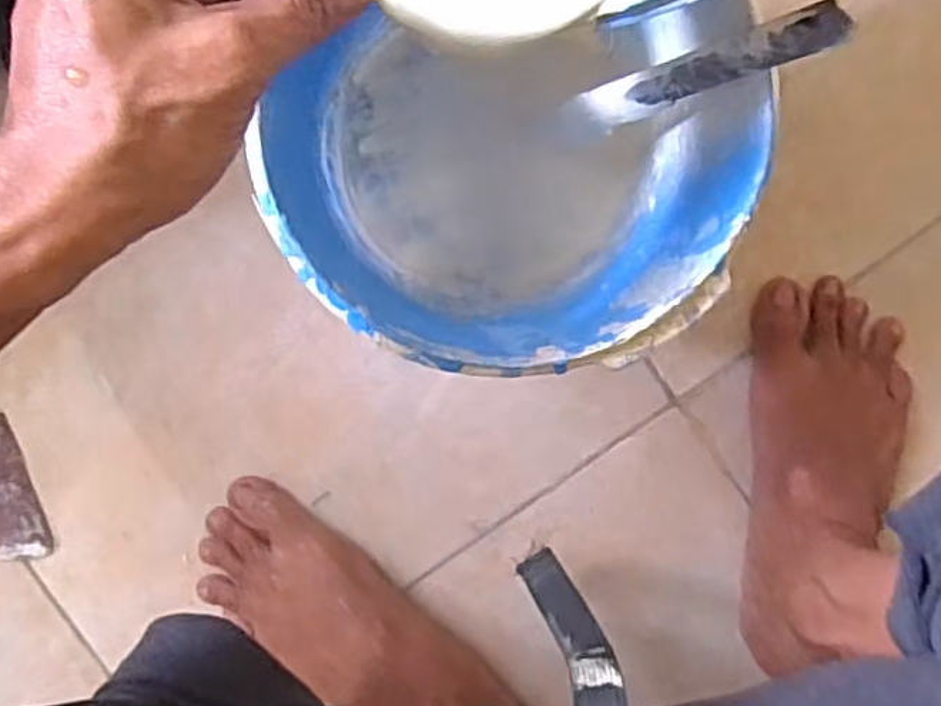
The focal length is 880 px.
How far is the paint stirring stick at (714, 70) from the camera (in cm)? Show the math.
Opposite edges: (589, 115), (850, 15)
Real size: about 12.0 cm
Size in pixels = sqrt((850 - 589)^2 + (115 - 15)^2) = 280 px
Distance from the camera = focal length * real size / size in pixels = 880 * 12.0 / 280 = 37.7 cm
